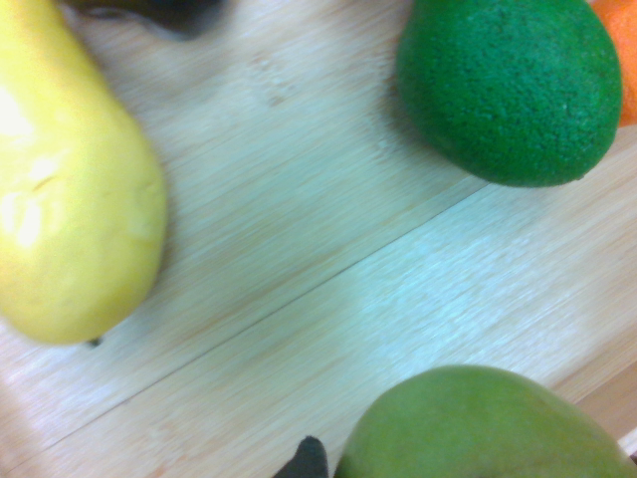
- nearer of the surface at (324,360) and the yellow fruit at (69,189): the yellow fruit at (69,189)
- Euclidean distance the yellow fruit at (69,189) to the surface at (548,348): 18.5 cm
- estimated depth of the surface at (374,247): 21.8 cm
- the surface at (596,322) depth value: 24.3 cm
